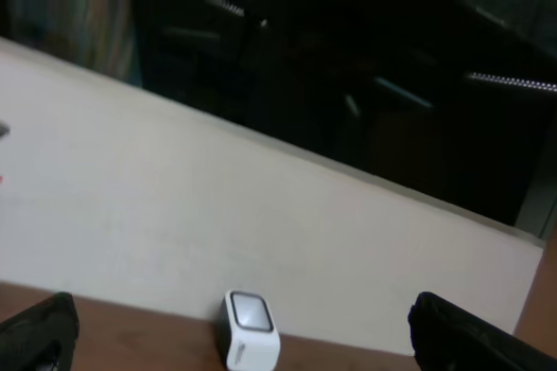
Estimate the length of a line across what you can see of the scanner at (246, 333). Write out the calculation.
Actual size: about 9.3 cm
Opposite edges: (222, 333), (278, 333)
Size in pixels = 278 - 222 = 56 px
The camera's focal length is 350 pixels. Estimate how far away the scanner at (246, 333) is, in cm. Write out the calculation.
Depth = focal length * actual size / size in pixels = 350 * 9.3 / 56 = 58.1 cm
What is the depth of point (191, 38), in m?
0.675
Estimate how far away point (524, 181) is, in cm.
92.3
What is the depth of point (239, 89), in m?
0.710
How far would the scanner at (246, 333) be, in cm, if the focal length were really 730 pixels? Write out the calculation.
Depth = focal length * actual size / size in pixels = 730 * 9.3 / 56 = 121.2 cm
